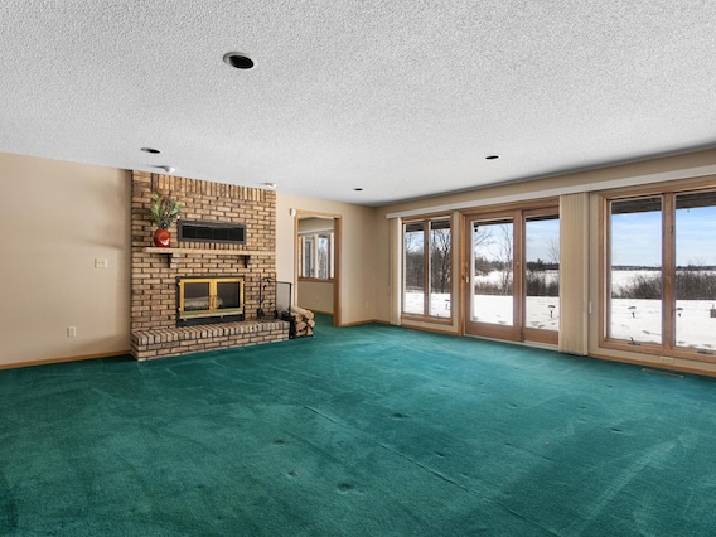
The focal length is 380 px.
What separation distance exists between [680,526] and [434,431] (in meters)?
1.34

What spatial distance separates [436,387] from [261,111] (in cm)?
300

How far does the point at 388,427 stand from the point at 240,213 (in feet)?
14.8

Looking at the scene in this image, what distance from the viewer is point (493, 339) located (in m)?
6.25

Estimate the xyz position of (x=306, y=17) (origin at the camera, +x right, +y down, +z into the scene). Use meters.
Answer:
(-0.27, -1.32, 2.00)

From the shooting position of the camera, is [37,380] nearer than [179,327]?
Yes

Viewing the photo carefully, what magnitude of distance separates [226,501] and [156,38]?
2560mm

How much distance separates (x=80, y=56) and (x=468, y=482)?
135 inches

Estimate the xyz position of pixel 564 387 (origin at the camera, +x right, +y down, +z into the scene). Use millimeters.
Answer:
(2025, 1172, 3809)

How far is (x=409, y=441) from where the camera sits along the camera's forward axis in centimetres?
259

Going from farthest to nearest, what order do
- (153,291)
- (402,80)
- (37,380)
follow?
(153,291) → (37,380) → (402,80)

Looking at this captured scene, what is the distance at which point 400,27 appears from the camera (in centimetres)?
209

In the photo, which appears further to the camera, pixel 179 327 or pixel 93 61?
pixel 179 327

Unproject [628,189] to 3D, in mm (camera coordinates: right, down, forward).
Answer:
(3428, -1002, 4936)

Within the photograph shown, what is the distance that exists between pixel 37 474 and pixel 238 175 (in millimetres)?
4177

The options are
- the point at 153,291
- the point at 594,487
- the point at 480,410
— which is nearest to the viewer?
the point at 594,487

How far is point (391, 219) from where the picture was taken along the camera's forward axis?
25.8 ft

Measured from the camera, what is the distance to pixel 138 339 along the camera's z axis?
4719mm

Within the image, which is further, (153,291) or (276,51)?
(153,291)

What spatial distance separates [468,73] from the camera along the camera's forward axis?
258cm

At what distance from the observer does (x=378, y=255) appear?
323 inches

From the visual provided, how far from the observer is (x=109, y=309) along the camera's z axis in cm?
502

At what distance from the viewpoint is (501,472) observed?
2.24 metres
